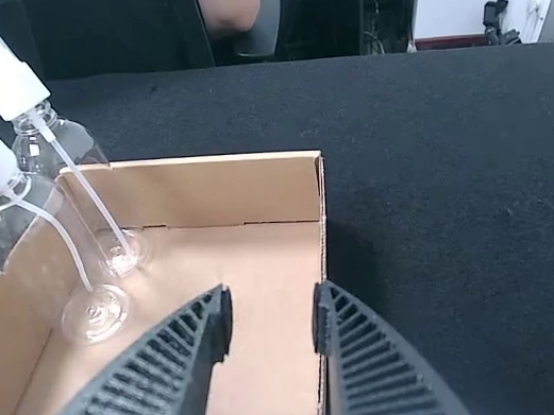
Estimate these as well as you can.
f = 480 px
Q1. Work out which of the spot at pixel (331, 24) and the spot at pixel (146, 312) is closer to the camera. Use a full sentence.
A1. Between the spot at pixel (331, 24) and the spot at pixel (146, 312), the one more in the foreground is the spot at pixel (146, 312).

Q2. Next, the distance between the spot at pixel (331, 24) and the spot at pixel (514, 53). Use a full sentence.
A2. The actual distance between the spot at pixel (331, 24) and the spot at pixel (514, 53) is close to 90.5cm.

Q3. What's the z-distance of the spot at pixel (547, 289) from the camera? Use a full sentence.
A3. The distance between the lens and the spot at pixel (547, 289) is 27.4cm.

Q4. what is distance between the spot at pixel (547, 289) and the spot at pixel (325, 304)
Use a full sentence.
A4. The real-world distance between the spot at pixel (547, 289) and the spot at pixel (325, 304) is approximately 21.0cm.

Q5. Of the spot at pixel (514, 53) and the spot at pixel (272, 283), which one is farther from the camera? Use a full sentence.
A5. Looking at the spot at pixel (272, 283) and the spot at pixel (514, 53), the one further back is the spot at pixel (514, 53).

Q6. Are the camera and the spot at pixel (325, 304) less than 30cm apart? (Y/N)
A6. Y

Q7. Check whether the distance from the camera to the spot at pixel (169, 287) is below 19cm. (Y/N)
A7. N

